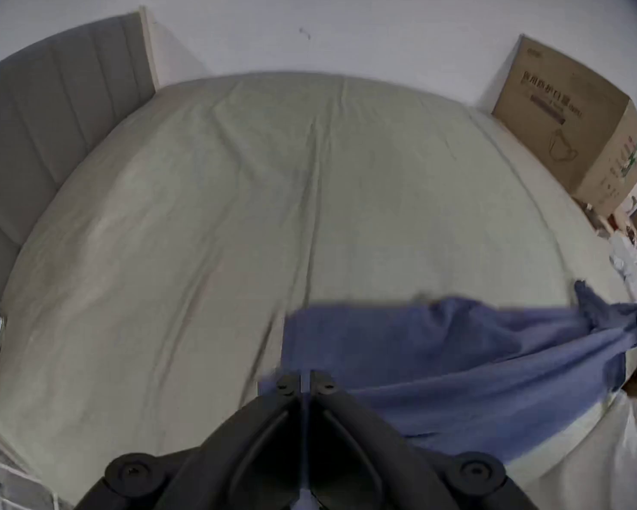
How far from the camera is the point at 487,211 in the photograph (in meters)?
0.354

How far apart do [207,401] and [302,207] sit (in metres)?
0.237

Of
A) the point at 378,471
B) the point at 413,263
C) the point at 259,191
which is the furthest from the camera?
the point at 259,191

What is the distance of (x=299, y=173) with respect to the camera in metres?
0.342

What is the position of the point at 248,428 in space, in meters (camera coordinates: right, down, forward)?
(-0.021, 0.053, 0.060)

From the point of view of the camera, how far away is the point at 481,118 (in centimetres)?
75.3

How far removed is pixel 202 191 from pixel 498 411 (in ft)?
1.425

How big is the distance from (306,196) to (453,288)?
0.696ft

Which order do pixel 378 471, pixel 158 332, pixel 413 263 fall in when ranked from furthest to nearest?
1. pixel 413 263
2. pixel 158 332
3. pixel 378 471

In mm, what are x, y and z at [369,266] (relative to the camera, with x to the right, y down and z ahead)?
(55, 12, 258)

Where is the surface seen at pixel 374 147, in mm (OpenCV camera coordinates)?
(104, -196, 415)

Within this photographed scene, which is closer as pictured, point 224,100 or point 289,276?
point 289,276

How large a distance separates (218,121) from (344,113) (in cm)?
27.8

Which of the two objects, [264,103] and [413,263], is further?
[264,103]

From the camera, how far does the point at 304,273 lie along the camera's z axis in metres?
0.245

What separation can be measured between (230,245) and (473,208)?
0.370 meters

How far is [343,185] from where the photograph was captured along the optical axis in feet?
1.098

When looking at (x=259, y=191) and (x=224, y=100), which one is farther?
(x=224, y=100)

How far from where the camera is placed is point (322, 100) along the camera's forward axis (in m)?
0.547

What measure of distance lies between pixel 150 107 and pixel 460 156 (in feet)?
2.776

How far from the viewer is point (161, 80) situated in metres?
0.678

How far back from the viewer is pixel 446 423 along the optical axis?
0.159m

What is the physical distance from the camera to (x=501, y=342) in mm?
204
